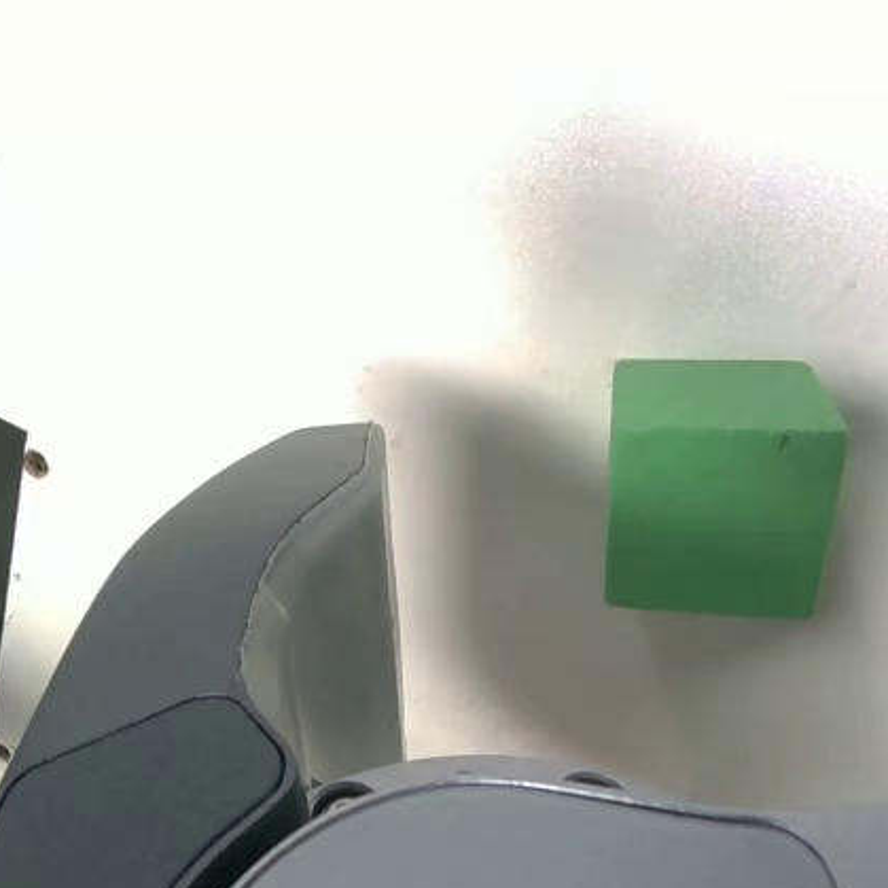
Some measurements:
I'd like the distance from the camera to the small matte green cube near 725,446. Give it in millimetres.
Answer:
149 millimetres
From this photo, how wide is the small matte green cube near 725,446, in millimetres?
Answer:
40 millimetres
